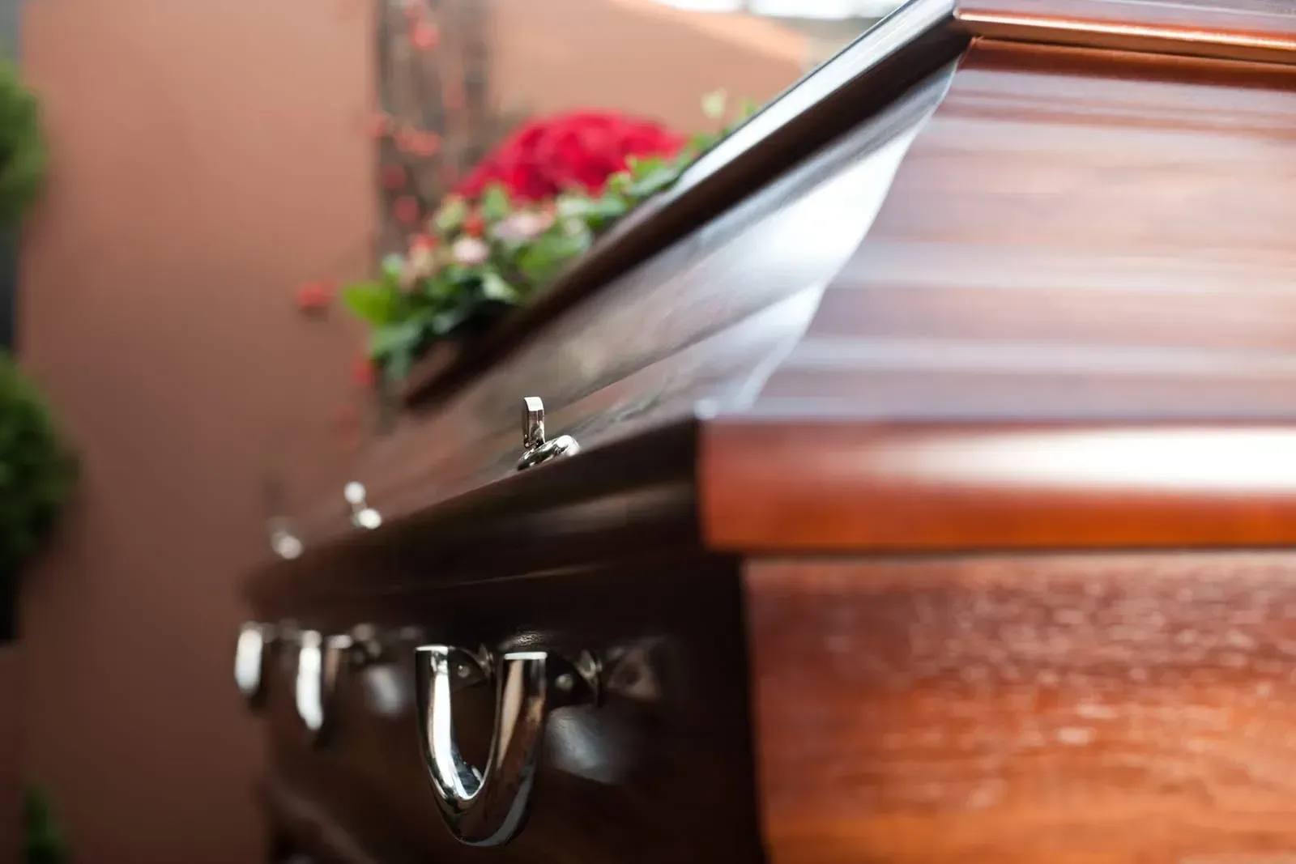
Q: Estimate depth: the floral arrangement seen at <516, 229>. Use cm.
A: I'd say 200.2 cm.
Q: Estimate depth: the silver casket handle seen at <511, 734>. Use cm.
A: I'd say 110.6 cm.
Q: Estimate depth: the point at <943, 15>. Use cm.
A: I'd say 117.3 cm.
